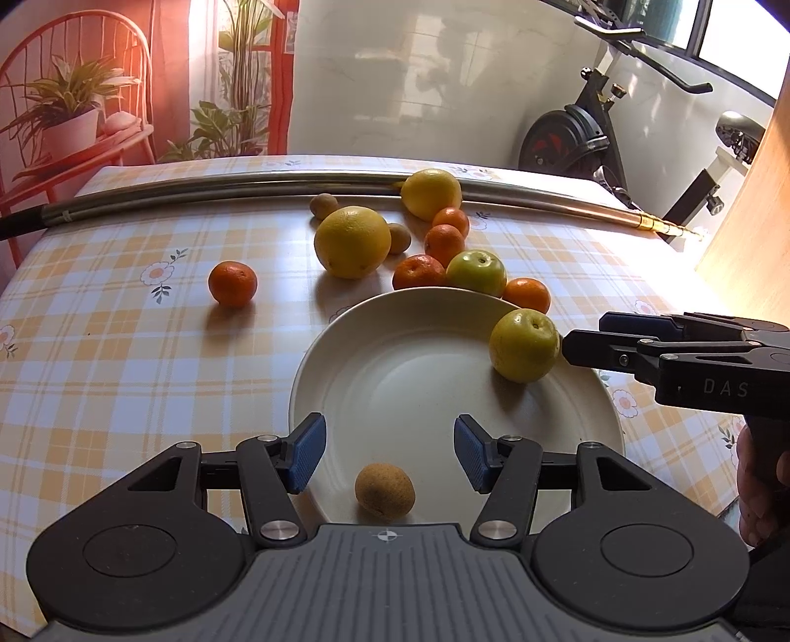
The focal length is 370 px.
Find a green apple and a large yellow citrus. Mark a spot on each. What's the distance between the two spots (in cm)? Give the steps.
Green apple: pixel (478, 270), depth ≈ 26.2 cm
Large yellow citrus: pixel (352, 241), depth ≈ 25.7 cm
Offset across the image ≈ 9.4 cm
Depth offset = 26.2 - 25.7 = 0.5 cm
Straight-line distance = √(offset across the image² + depth offset²) = √(9.4² + 0.5²) = 9.4 cm
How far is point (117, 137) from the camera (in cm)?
58.6
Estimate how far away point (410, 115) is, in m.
1.311
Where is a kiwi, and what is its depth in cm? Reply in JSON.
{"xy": [382, 487], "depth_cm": 15.2}
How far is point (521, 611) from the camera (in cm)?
3.9
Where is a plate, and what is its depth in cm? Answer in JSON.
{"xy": [390, 373], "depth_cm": 22.9}
